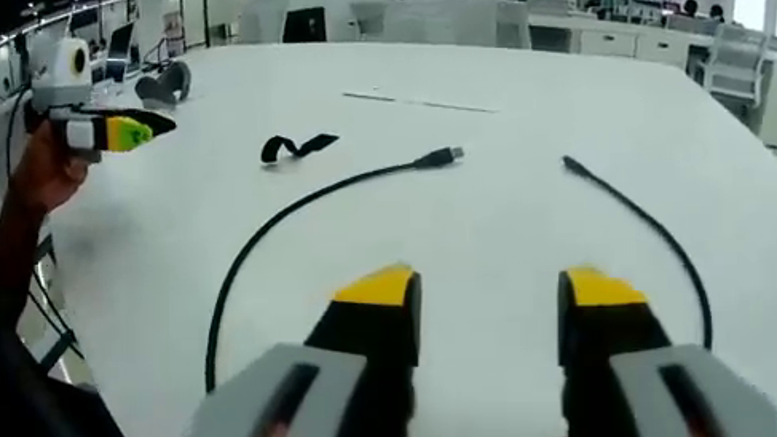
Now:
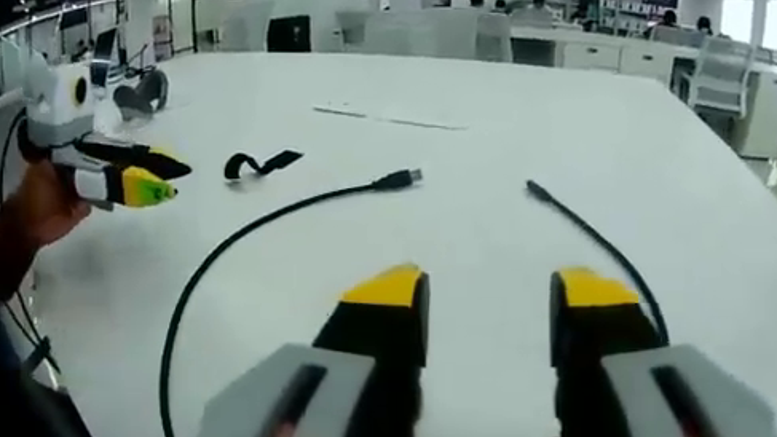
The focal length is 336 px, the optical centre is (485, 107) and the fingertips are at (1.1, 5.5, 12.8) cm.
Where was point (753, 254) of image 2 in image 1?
[774, 225]
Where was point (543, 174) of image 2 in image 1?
[577, 151]
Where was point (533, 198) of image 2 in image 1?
[571, 173]
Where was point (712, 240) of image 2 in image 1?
[736, 212]
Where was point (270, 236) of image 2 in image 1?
[315, 214]
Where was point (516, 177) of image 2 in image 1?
[552, 154]
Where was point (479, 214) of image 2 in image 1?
[519, 189]
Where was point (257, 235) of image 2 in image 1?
[301, 214]
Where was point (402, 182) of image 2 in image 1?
[444, 160]
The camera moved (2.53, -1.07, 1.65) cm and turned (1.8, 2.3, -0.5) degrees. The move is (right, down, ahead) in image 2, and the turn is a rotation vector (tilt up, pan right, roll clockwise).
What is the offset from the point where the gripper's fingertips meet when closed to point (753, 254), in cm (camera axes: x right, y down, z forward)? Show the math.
Match in image 1: (774, 225)
Lens distortion: too large to triangulate
Estimated depth ≈ 21.6 cm
Right of the camera ≈ 25.1 cm
Down from the camera ≈ 13.7 cm
Offset = (right, down, depth) - fingertips = (25.1, 13.7, 21.6) - (1.1, 5.5, 12.8) = (24.0, 8.2, 8.8) cm
If I closed now, would that point be between the fingertips? no
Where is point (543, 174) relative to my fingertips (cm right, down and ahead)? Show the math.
Match in image 1: (577, 151)
Lens distortion: too large to triangulate
Estimated depth ≈ 38.4 cm
Right of the camera ≈ 6.8 cm
Down from the camera ≈ 7.8 cm
Offset = (right, down, depth) - fingertips = (6.8, 7.8, 38.4) - (1.1, 5.5, 12.8) = (5.7, 2.3, 25.6) cm
If I closed now, would that point be between the fingertips? no
